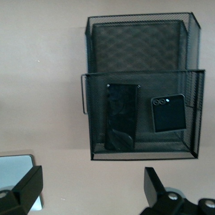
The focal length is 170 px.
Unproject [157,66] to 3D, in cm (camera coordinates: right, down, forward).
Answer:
(14.5, -11.8, 50.1)

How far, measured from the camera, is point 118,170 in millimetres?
579

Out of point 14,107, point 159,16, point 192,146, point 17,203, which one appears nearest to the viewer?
point 17,203

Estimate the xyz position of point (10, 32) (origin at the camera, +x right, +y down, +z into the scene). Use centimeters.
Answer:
(-28.1, -21.6, 49.7)

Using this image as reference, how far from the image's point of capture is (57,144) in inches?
22.21

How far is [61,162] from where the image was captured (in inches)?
22.74

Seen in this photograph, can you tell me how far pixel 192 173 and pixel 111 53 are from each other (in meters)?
0.468

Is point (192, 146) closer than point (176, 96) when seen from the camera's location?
No

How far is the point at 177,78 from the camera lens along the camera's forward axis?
382mm

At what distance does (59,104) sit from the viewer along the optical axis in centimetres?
53.6

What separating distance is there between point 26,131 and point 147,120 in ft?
1.275

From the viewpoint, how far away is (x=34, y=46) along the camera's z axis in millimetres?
502

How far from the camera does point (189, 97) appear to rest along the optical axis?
41.3 centimetres

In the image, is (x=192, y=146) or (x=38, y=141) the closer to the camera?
(x=192, y=146)

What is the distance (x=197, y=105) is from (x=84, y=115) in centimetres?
31.5

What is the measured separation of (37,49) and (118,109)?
0.310 m

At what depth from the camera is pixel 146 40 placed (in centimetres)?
48.7
